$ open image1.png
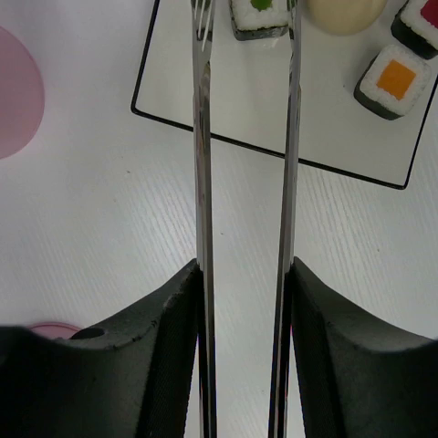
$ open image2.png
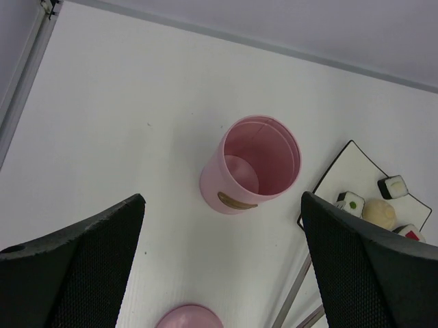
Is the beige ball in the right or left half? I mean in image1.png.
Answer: right
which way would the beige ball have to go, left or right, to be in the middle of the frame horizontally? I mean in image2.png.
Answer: left
